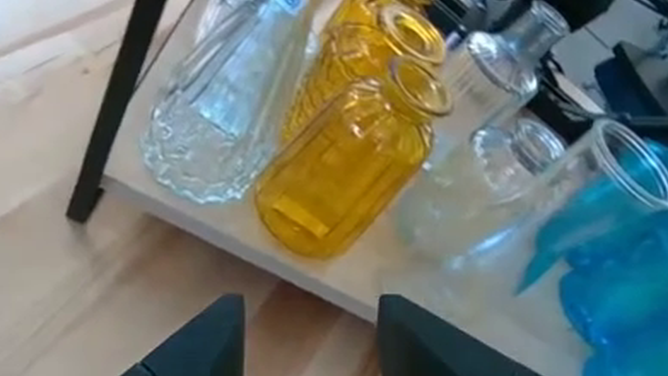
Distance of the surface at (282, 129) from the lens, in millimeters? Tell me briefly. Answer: The surface at (282, 129) lies at roughly 290 mm from the camera.
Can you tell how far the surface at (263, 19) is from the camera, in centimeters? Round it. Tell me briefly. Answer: The camera sees the surface at (263, 19) at a depth of 24 cm.
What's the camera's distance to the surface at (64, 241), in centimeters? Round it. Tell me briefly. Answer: The camera is separated from the surface at (64, 241) by 28 cm.
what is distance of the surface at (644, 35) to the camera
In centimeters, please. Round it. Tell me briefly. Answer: In this image, the depth of the surface at (644, 35) is roughly 268 cm.
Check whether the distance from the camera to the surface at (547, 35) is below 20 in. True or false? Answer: True.
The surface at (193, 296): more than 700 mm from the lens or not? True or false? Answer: False.
